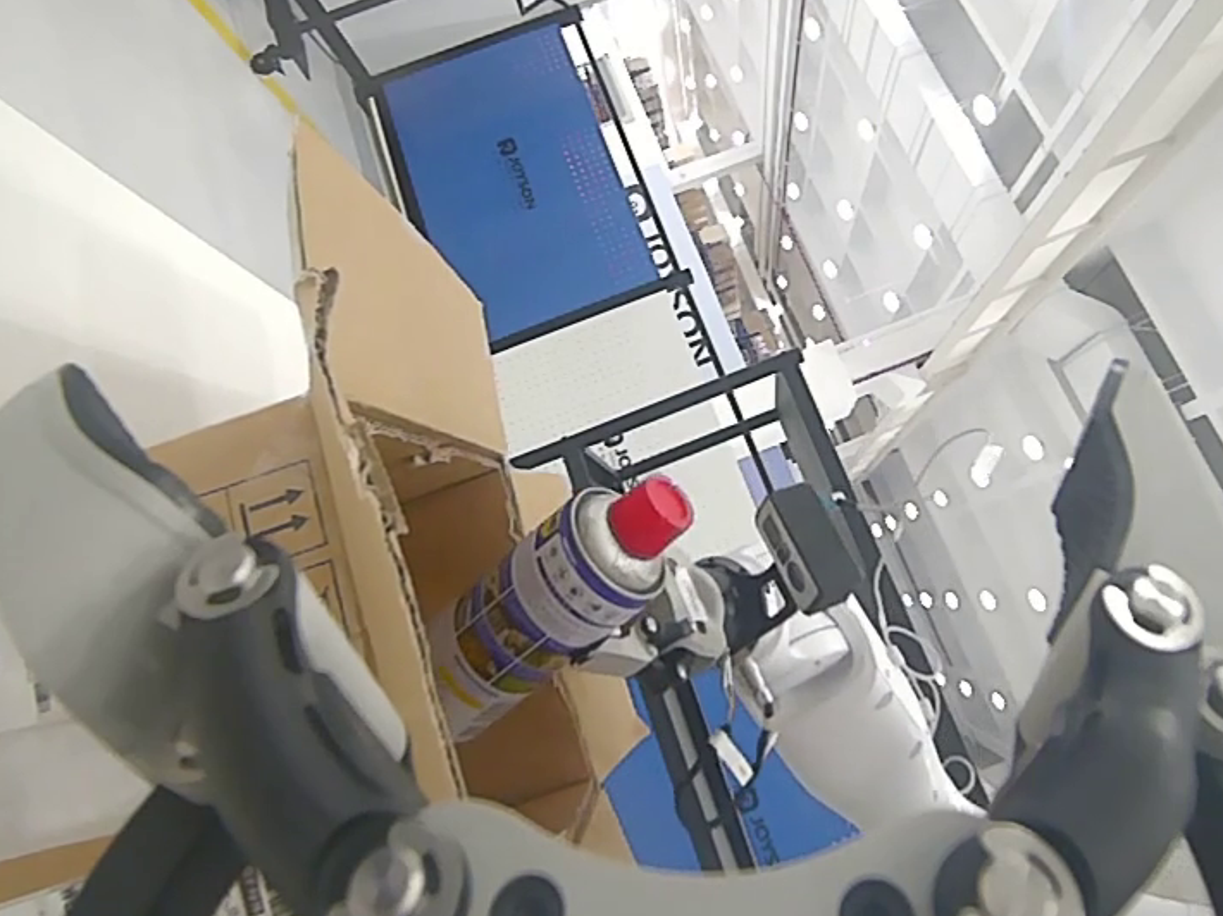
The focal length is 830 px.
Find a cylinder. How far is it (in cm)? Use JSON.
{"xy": [576, 577], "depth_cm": 38.2}
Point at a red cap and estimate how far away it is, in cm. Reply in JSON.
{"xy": [653, 513], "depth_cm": 38.5}
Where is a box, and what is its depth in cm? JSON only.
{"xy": [285, 470], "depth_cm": 30.3}
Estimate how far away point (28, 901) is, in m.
0.26
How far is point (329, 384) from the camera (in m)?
0.31
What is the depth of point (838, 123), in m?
6.03
